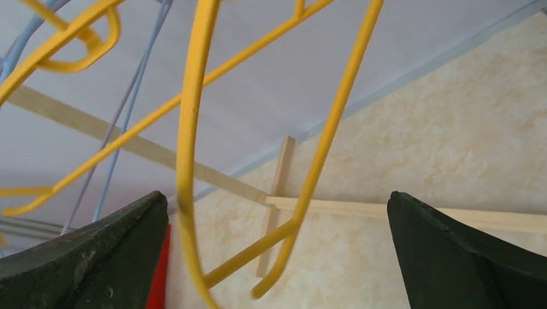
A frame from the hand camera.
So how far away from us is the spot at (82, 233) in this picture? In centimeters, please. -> 10.0
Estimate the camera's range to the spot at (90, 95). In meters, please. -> 0.619
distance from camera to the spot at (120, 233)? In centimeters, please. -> 10.6
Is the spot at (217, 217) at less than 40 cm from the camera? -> No.
